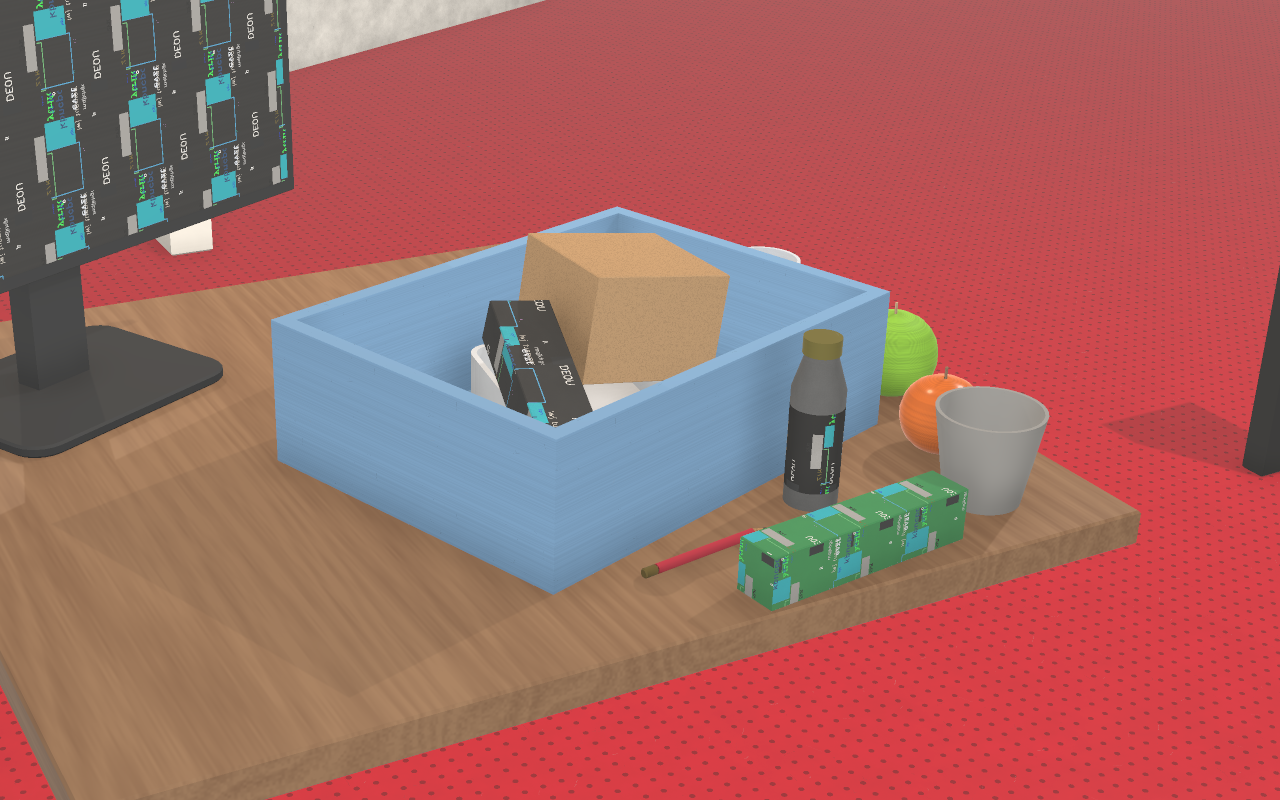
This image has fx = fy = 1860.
Could you estimate how far the pen at (695, 554) is from the camera?
approximately 135 cm
What is the depth value of the bottle at (816, 424)?
approximately 140 cm
how far away is the cup at (988, 452) from the camera in this shot
approximately 140 cm
Distance, the cup at (988, 452) to the pen at (695, 554)?
approximately 24 cm
